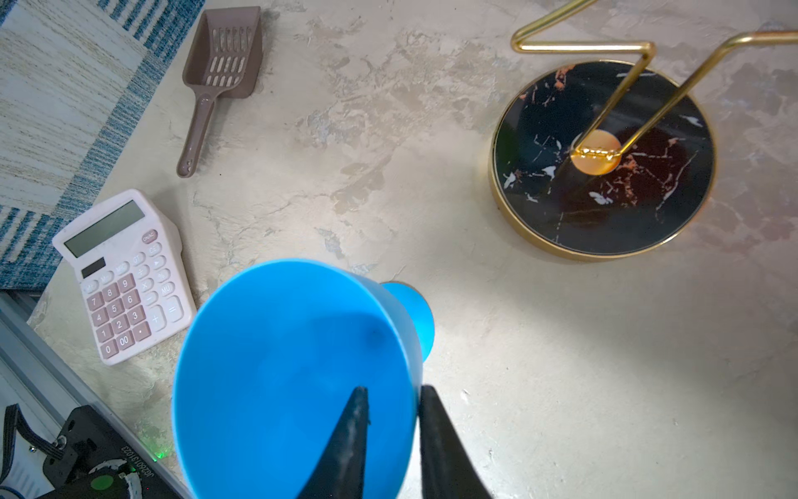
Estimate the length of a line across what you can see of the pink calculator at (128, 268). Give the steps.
Actual size ≈ 14.9 cm
Edges: (101, 202), (159, 341)
Size in pixels = √((159 - 101)² + (341 - 202)²) = 151 px
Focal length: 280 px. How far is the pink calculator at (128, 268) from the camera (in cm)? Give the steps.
Distance = focal length × actual size / size in pixels = 280 × 14.9 / 151 = 27.6 cm
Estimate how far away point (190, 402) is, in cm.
9.4
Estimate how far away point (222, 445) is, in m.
0.097
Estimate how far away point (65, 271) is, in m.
0.347
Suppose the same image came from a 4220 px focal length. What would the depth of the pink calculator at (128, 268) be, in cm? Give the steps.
Distance = focal length × actual size / size in pixels = 4220 × 14.9 / 151 = 416.4 cm
